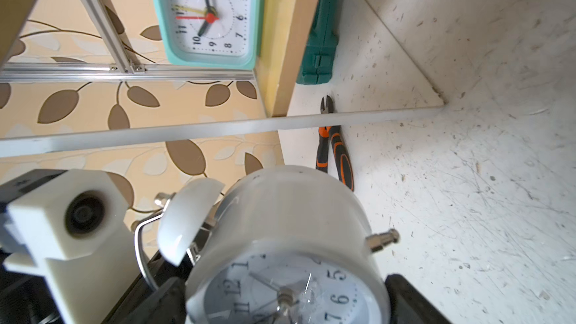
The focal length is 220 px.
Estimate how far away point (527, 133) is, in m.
0.149
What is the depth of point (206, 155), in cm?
67.7
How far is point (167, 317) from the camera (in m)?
0.081
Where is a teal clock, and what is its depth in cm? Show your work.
Pixel: (207, 5)
Edges: (158, 19), (260, 19)
Apparent size = 260 − 158 = 102 px
True size ≈ 5.8 cm
Depth = focal length × true size / apparent size = 220 × 5.8 / 102 = 12.5 cm
